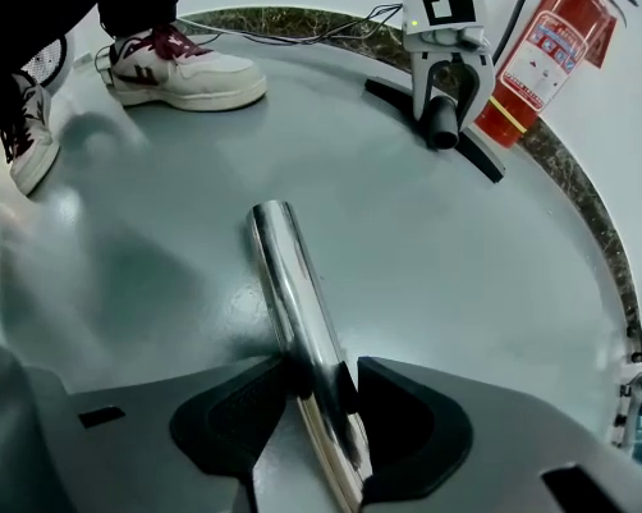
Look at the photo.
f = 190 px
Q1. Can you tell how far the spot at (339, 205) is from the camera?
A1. 0.167 meters from the camera.

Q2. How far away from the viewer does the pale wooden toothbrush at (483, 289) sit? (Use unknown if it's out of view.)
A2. unknown

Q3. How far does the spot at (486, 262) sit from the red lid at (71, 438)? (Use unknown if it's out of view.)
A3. unknown

